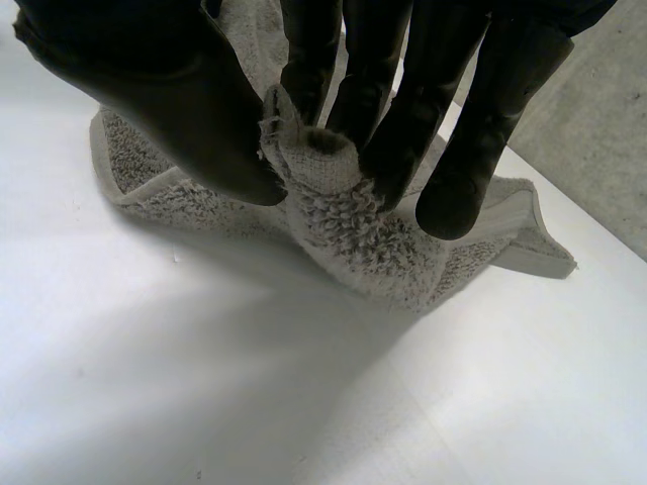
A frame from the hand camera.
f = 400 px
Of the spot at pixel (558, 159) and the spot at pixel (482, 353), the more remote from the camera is the spot at pixel (558, 159).
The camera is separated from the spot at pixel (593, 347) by 0.35 meters.
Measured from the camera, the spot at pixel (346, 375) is 0.24 meters away.
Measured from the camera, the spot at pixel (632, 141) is 0.55 meters away.
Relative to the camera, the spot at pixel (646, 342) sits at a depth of 0.39 meters.
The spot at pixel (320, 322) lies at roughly 0.26 meters from the camera.
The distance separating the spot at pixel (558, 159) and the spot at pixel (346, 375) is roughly 0.55 meters.
